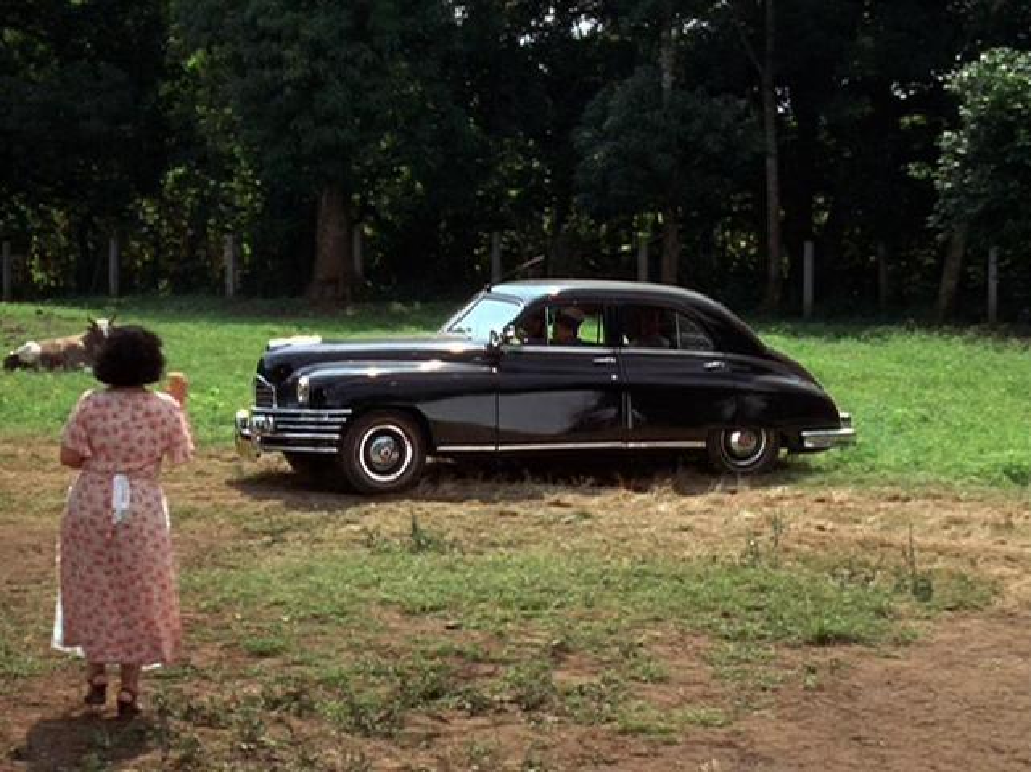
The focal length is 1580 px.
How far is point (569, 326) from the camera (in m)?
11.570
